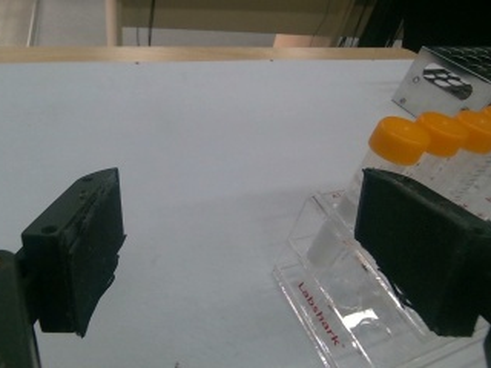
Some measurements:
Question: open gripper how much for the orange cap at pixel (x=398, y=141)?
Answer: about 2.0 cm

